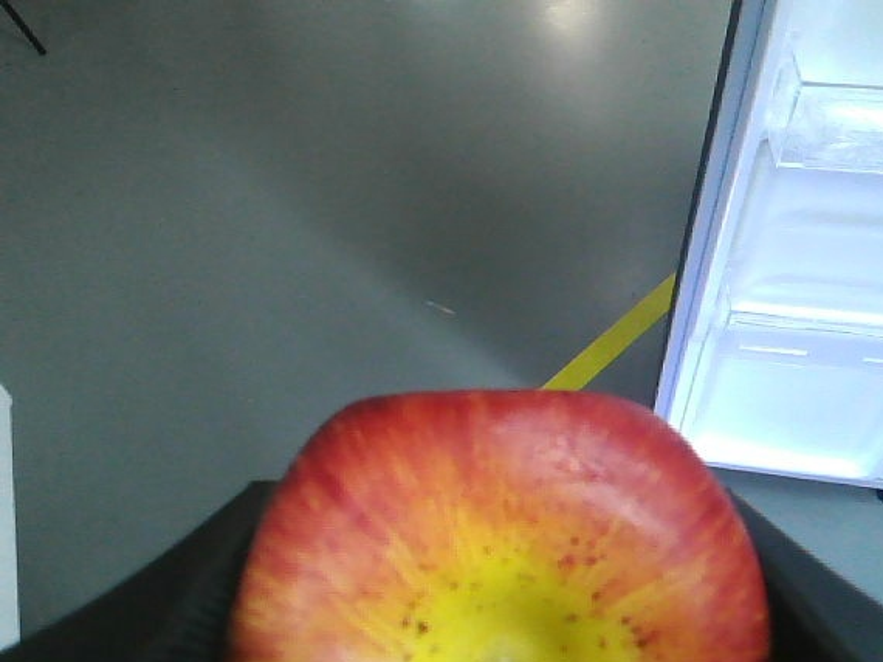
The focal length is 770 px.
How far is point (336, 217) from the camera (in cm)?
168.9
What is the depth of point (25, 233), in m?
1.698
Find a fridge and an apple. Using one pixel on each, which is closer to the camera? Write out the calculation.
Fridge: at (828, 352), depth ~ 89.9 cm
Apple: at (481, 565), depth ~ 8.8 cm
Depths: 8.8 < 89.9
Closer: apple
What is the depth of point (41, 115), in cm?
199.5
